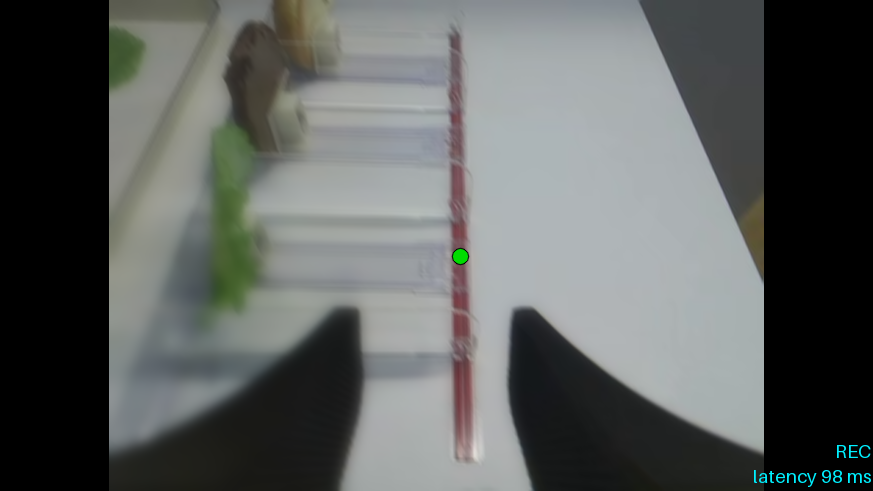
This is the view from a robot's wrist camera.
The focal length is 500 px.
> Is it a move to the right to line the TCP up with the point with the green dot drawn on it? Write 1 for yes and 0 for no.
1
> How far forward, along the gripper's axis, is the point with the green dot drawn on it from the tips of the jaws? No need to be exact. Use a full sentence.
Counting only the direction the gripper points, the point with the green dot drawn on it is ahead of the jaw tips by 20 cm.
